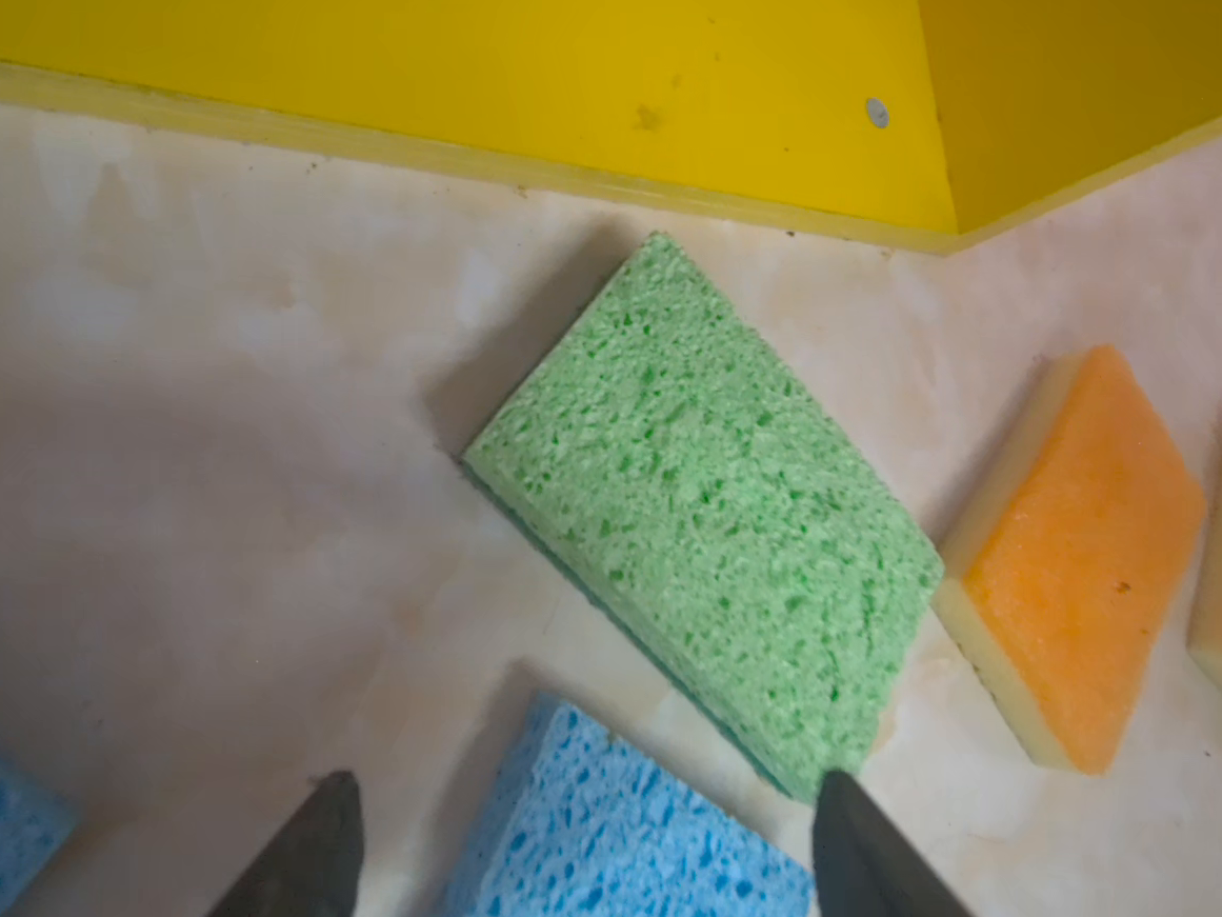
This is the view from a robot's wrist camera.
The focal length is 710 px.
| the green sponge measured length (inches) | 4.4 |
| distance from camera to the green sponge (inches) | 6.1 |
